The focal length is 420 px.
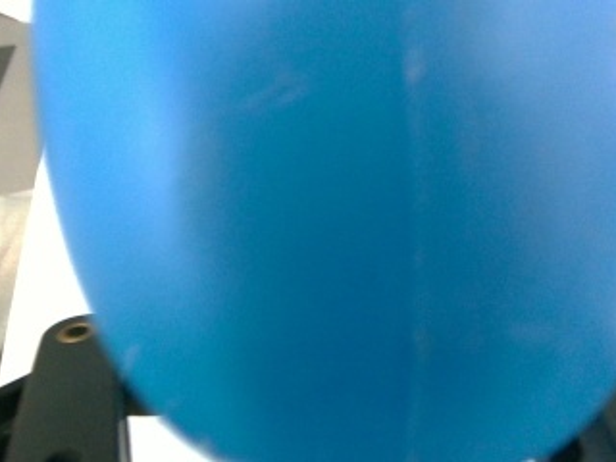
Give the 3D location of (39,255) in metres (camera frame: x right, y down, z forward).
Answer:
(-0.140, 0.013, 0.205)

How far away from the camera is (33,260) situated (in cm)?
20.3

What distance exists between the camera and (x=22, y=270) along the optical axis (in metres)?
0.20

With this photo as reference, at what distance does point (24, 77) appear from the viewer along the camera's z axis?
1.22m

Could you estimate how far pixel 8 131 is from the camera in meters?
1.09

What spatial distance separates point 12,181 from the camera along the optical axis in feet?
3.26

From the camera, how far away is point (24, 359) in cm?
17.4

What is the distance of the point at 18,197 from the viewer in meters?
0.40

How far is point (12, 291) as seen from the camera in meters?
0.35

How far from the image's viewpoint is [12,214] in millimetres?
367

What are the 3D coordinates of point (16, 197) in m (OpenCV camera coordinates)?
(-0.294, -0.034, 0.394)
